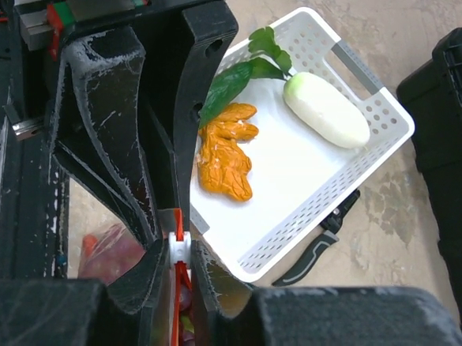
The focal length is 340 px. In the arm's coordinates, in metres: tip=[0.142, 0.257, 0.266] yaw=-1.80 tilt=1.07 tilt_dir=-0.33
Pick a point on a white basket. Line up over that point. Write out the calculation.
White basket: pixel (308, 172)
Spot straight below the gripper: (139, 265)
Error right in the image ≈ 0.218 m
Error up in the image ≈ 0.118 m
Image right, in the arm's axes = (cos(yaw), sin(yaw)) = (cos(-1.80), sin(-1.80)) = (-0.227, -0.974)
Image up, in the arm's axes = (-sin(yaw), cos(yaw)) = (0.974, -0.227)
Move = error right × image right + error up × image up = 0.218 × (-0.227, -0.974) + 0.118 × (0.974, -0.227) = (0.065, -0.239) m
New position = tip + move = (0.142, 0.257) + (0.065, -0.239) = (0.207, 0.018) m
Length of the move = √(0.065² + (-0.239)²) = 0.248 m
Lined up already (within 0.02 m)? 0.248 ≥ 0.02, so no
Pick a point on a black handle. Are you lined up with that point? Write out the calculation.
Black handle: pixel (322, 242)
Spot straight below the gripper: (139, 265)
Error right in the image ≈ 0.223 m
Error up in the image ≈ 0.026 m
Image right, in the arm's axes = (cos(yaw), sin(yaw)) = (cos(-1.80), sin(-1.80)) = (-0.227, -0.974)
Image up, in the arm's axes = (-sin(yaw), cos(yaw)) = (0.974, -0.227)
Move = error right × image right + error up × image up = 0.223 × (-0.227, -0.974) + 0.026 × (0.974, -0.227) = (-0.025, -0.223) m
New position = tip + move = (0.142, 0.257) + (-0.025, -0.223) = (0.117, 0.034) m
Length of the move = √((-0.025)² + (-0.223)²) = 0.224 m
Lined up (within 0.02 m)? 0.224 ≥ 0.02, so no
